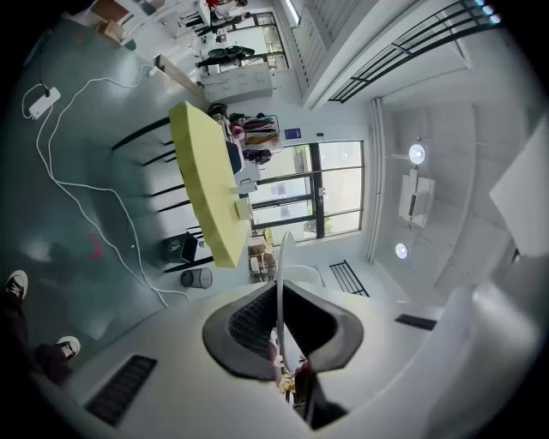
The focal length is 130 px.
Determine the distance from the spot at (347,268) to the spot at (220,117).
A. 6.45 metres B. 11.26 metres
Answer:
A.
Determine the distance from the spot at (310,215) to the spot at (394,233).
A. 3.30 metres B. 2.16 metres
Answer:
A.
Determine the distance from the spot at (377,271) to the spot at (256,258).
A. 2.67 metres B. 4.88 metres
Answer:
B.
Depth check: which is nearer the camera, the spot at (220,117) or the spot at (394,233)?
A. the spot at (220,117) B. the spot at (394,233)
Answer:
A.
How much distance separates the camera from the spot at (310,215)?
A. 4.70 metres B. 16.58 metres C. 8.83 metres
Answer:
A.
